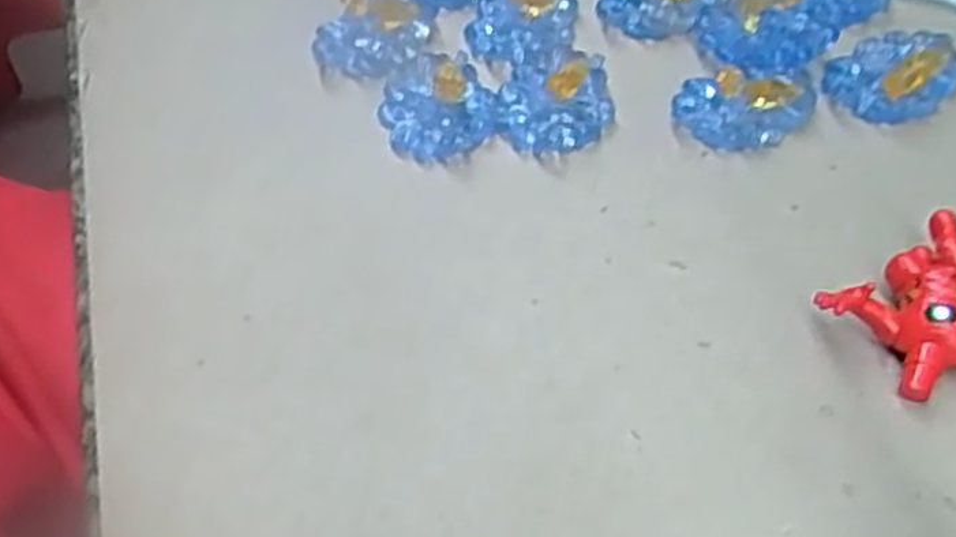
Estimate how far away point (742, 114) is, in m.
0.274
